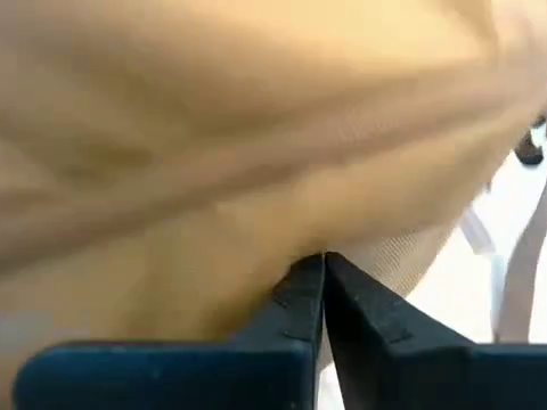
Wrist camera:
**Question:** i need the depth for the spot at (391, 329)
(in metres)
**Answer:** It's 0.061 m away.

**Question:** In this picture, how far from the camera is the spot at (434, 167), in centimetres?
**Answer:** I'd say 11.9 cm.

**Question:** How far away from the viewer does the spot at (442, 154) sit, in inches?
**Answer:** 4.7 in from the camera.

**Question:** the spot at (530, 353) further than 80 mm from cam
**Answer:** no

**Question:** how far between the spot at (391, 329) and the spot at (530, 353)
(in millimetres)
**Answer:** Approximately 30 mm.

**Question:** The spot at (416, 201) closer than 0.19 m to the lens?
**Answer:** yes

